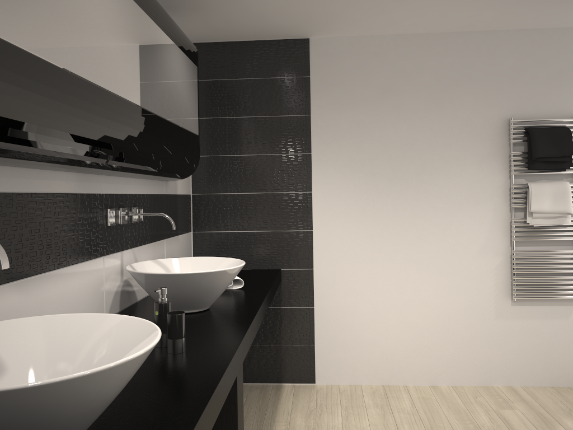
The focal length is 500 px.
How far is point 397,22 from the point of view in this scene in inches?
131

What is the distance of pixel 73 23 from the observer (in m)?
1.42

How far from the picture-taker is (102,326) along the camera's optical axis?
4.40 ft

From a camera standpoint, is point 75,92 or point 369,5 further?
point 369,5

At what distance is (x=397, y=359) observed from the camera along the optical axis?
141 inches

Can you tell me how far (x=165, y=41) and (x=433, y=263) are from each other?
7.81 ft

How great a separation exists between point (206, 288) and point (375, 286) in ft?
5.65

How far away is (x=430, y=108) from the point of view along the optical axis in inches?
140

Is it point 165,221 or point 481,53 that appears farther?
point 481,53

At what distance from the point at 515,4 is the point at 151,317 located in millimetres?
2769

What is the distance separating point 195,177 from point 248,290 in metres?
1.18

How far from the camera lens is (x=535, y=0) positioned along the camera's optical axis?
2.98m

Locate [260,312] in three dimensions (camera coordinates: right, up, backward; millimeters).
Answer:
(-125, -544, -2378)

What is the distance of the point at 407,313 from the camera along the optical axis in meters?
3.57

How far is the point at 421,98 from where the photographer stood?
3556mm

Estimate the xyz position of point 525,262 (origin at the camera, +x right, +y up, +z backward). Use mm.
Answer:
(1673, -445, -3469)

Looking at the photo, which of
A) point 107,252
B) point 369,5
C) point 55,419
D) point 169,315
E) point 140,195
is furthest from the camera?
point 369,5

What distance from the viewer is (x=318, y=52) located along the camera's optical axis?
3605 millimetres

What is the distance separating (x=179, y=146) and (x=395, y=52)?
1858 millimetres

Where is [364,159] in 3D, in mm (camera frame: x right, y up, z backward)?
(560, 281, -3587)

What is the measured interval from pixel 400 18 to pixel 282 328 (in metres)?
2.30

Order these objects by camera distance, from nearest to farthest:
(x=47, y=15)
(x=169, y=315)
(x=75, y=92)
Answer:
(x=47, y=15), (x=75, y=92), (x=169, y=315)

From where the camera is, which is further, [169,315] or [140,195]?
[140,195]
